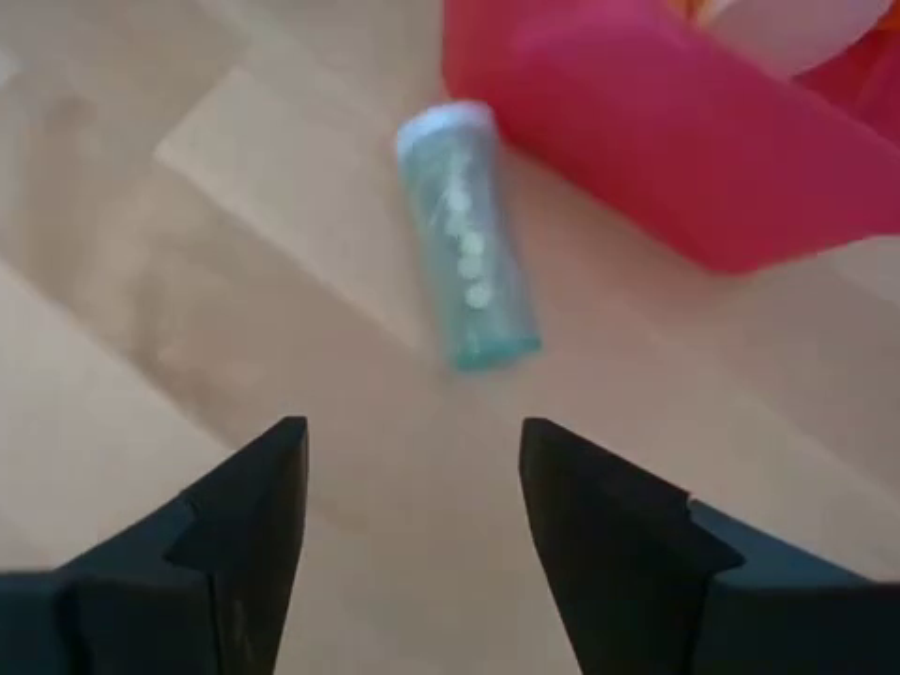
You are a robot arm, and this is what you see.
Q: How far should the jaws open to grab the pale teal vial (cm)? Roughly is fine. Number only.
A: 2
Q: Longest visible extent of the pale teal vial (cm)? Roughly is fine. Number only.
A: 7
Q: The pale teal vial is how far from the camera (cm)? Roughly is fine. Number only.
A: 15
